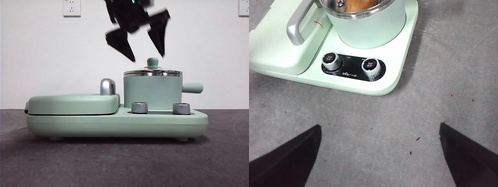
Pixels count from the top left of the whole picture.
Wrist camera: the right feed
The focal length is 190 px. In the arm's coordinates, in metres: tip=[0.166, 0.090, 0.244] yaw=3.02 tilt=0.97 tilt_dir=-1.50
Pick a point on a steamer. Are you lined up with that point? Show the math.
Steamer: at (373, 25)
Going straight down, the gripper lands at: (416, 178)
Gap right in the image ~ -0.042 m
Gap up in the image ~ 0.229 m
Image right, in the arm's axes = (cos(yaw), sin(yaw)) = (cos(3.02), sin(3.02)) = (-0.993, 0.121)
Image up, in the arm's axes = (-sin(yaw), cos(yaw)) = (-0.121, -0.993)
Move = gap right * image right + gap up * image up = -0.042 * (-0.993, 0.121) + 0.229 * (-0.121, -0.993) = (0.014, -0.232) m
Goal = tip + move = (0.166, 0.090) + (0.014, -0.232) = (0.180, -0.142) m
Distance to move = sqrt(0.014**2 + (-0.232)**2) = 0.232 m
Lined up (within 0.02 m)? 0.232 >= 0.02, so no
